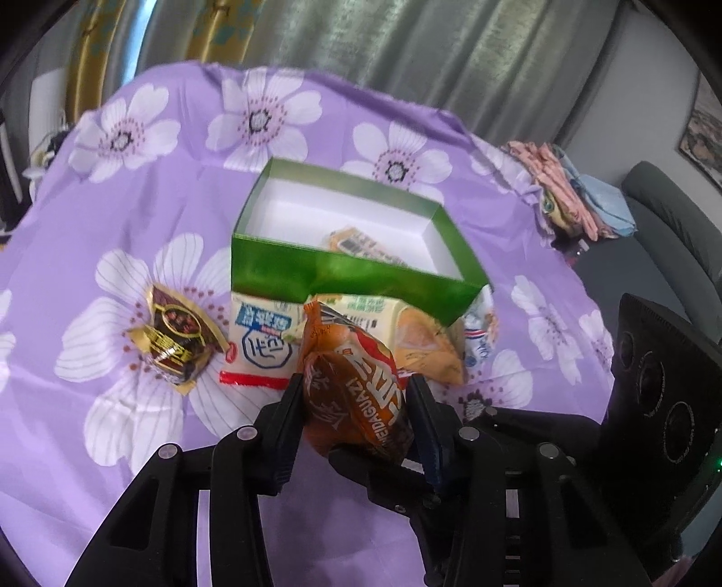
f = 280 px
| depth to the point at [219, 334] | 18.4 centimetres |
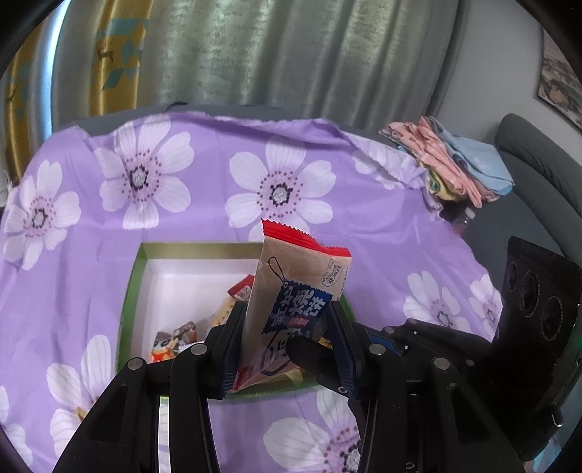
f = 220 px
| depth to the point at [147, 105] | 57.1 centimetres |
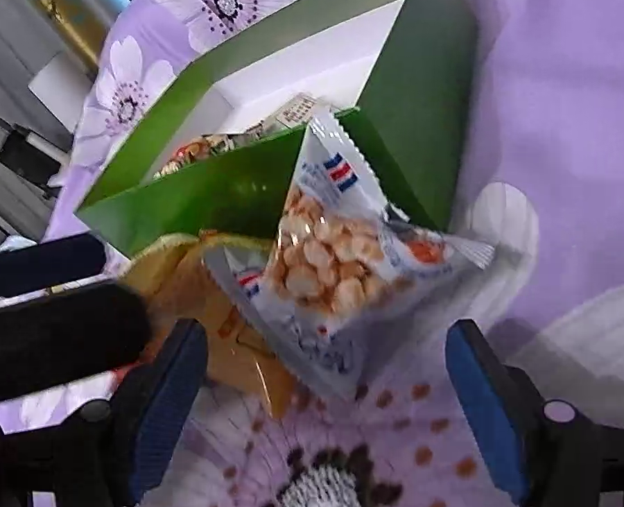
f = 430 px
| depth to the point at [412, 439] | 12.4 centimetres |
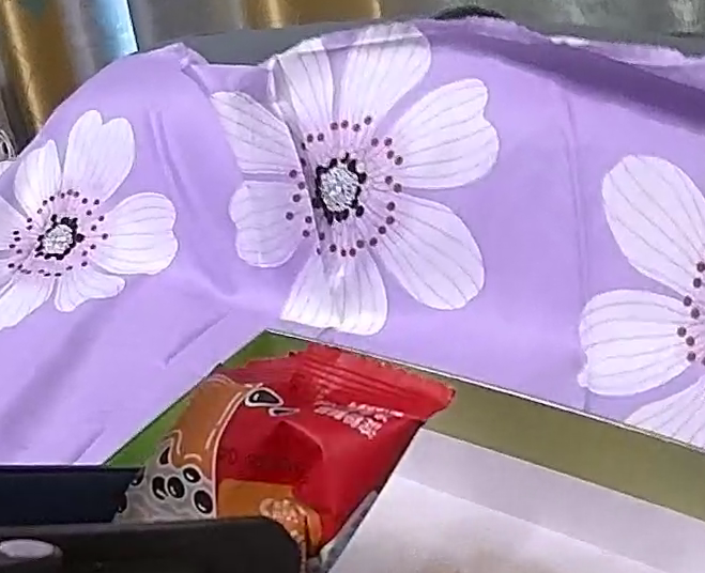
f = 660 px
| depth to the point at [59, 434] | 36.8 centimetres |
